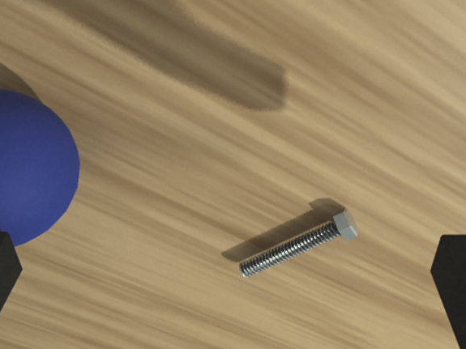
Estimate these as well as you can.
* **the ball fingertip range:** 0.053 m
* **forward distance from the gripper tips along the approach axis to the bolt:** 0.037 m
* **range to the spot at (72, 150) from gripper tips:** 0.051 m
